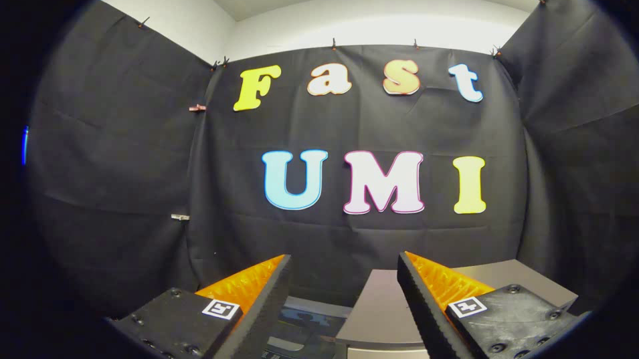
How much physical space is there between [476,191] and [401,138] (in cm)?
44.6

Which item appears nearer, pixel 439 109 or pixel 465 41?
pixel 439 109

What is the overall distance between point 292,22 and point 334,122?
1.723m

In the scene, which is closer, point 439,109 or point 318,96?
point 439,109

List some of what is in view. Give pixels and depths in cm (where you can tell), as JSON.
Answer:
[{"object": "washing machine", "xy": [382, 316], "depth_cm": 28.6}, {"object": "darker appliance", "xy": [305, 336]}]

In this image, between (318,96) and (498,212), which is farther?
(318,96)

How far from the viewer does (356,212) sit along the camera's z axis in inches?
35.89

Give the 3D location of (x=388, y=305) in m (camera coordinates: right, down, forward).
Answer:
(0.113, 0.264, 0.317)

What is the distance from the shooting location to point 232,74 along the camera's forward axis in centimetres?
122.0

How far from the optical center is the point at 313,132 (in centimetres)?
102.4

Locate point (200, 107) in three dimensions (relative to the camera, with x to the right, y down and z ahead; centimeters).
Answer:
(-75.0, -48.4, 113.8)

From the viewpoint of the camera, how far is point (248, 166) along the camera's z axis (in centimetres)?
105.5

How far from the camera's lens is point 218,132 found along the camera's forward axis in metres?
1.125

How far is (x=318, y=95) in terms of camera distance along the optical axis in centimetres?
106.3

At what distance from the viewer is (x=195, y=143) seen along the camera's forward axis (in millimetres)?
1125

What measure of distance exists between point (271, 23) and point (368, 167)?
7.213ft

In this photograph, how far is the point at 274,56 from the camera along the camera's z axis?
1191 mm

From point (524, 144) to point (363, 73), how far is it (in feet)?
3.148
